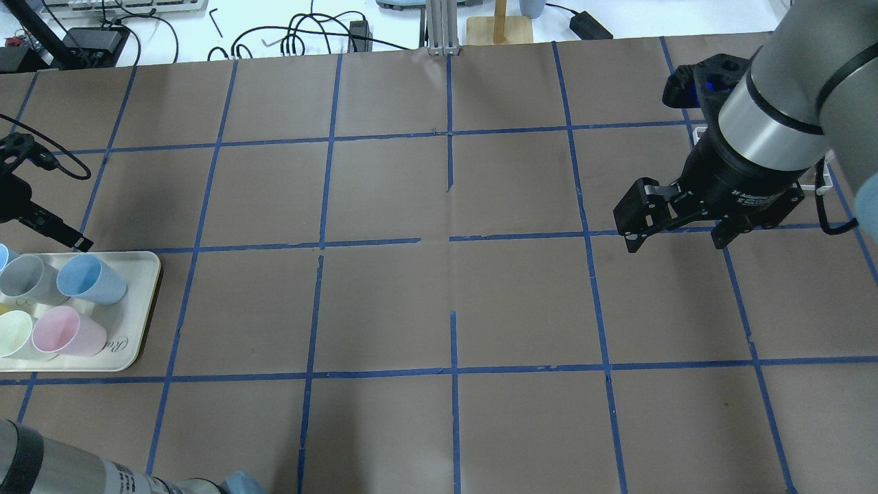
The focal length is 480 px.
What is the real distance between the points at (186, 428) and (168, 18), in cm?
109.5
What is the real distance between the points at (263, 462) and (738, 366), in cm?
76.6
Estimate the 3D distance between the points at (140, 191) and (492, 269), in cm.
72.5
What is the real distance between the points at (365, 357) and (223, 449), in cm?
25.9
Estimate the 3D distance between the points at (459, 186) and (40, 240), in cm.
82.6
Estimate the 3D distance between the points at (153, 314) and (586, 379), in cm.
75.7
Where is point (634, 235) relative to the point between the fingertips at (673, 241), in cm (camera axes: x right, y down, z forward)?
-5.4, -0.6, -3.1
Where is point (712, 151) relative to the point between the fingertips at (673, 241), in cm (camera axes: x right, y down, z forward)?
-4.1, -6.7, -14.4
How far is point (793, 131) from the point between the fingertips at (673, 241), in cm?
21.5
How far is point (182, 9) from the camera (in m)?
1.287
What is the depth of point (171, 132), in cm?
103.2
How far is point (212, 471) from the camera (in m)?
0.745
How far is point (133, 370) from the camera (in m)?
0.812
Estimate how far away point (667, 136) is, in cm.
94.7
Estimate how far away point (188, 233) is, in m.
0.918
